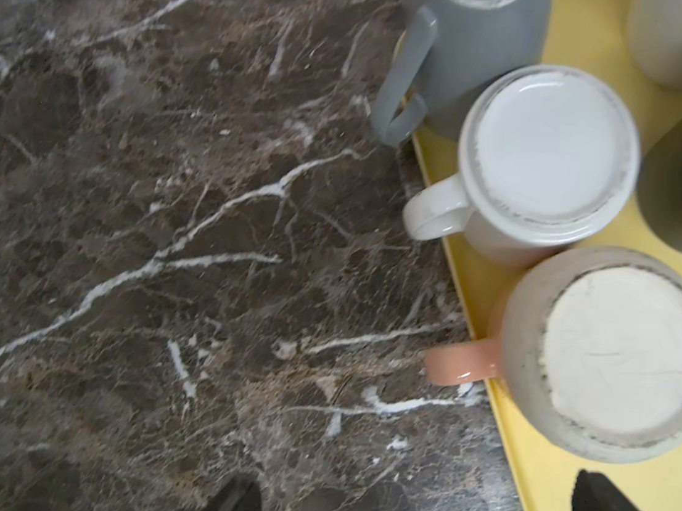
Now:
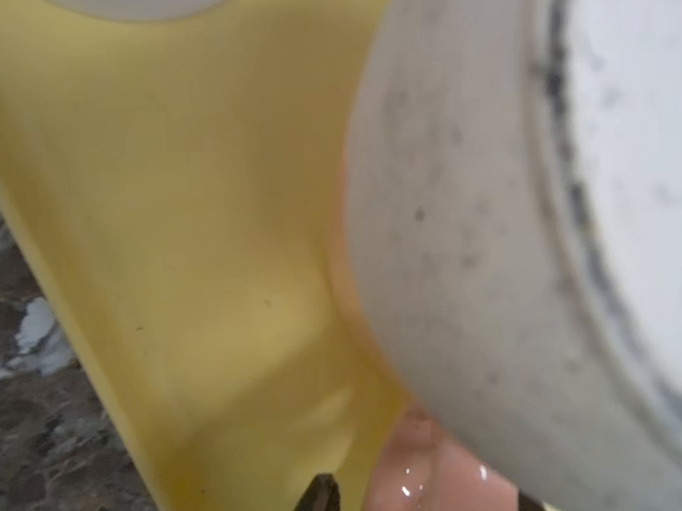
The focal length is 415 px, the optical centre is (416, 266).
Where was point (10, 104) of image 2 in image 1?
[470, 300]
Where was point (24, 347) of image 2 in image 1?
[460, 394]
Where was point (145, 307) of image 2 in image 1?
[505, 389]
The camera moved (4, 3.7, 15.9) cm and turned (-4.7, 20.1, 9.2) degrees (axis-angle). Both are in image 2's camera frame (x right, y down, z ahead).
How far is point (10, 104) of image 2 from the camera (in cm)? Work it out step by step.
Match in image 1: (470, 300)
Lens distortion: small, but non-square pixels can throw off triangulation
Depth by eye ≈ 9.8 cm
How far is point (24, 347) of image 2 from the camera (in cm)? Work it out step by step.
Match in image 1: (460, 394)
Lens distortion: small, but non-square pixels can throw off triangulation
Depth by eye ≈ 9.9 cm
